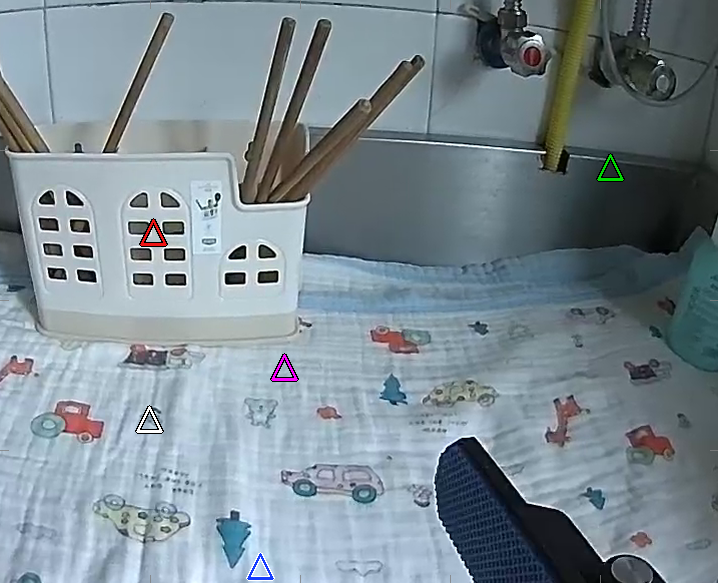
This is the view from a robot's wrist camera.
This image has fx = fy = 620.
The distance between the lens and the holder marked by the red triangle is 0.37 m.
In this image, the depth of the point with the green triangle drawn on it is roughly 0.55 m.
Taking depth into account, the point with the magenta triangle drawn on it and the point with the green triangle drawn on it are 0.37 m apart.
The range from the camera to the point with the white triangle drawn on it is 0.35 m.
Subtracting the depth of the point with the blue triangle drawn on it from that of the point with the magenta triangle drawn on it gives 0.14 m.
